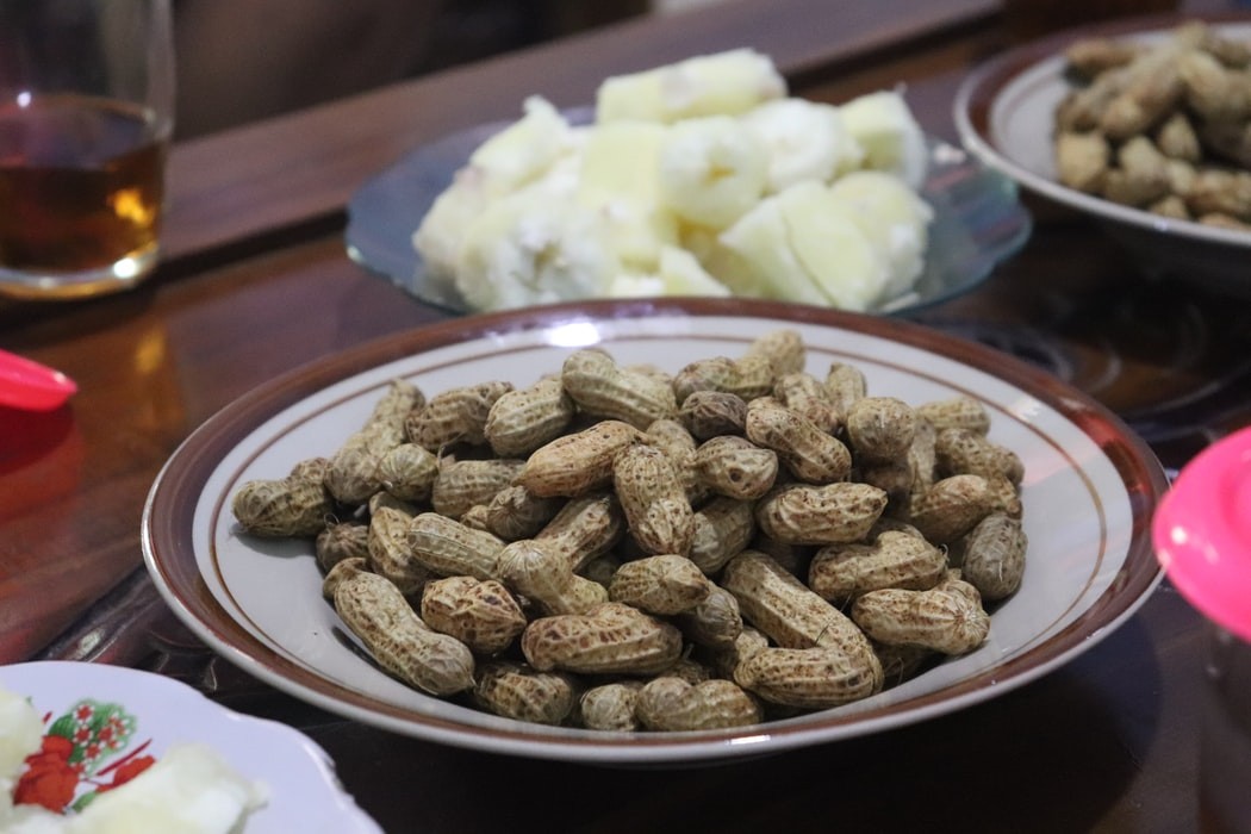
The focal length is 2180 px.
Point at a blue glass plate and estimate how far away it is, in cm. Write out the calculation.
Position in the image: (951, 195)
Edges: (350, 210), (1031, 225)
Apparent size = √((1031 − 350)² + (225 − 210)²) = 681 px
True size ≈ 20.4 cm
Distance from the camera = focal length × true size ÷ apparent size = 2180 × 20.4 ÷ 681 = 65.3 cm
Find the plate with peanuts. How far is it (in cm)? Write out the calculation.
Position in the image: (653, 531)
Edges: (143, 539), (1149, 516)
Apparent size = √((1149 − 143)² + (539 − 516)²) = 1006 px
True size ≈ 21.5 cm
Distance from the camera = focal length × true size ÷ apparent size = 2180 × 21.5 ÷ 1006 = 46.6 cm
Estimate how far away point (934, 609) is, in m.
0.439
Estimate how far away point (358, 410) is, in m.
0.518
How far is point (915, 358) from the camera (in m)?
0.528
